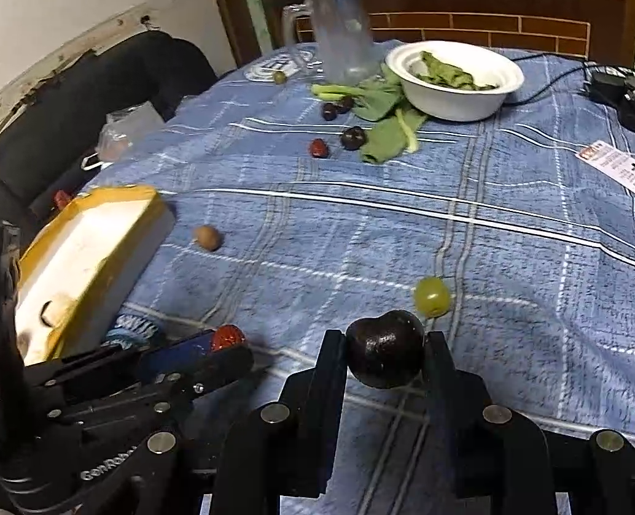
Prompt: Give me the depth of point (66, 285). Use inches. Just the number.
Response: 13.9

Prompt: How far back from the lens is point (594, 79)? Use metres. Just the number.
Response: 0.335

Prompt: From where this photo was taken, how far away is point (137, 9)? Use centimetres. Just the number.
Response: 118.5

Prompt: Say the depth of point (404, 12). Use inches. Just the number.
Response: 36.5

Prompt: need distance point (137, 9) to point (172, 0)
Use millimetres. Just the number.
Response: 183

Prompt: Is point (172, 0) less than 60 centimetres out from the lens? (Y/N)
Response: N

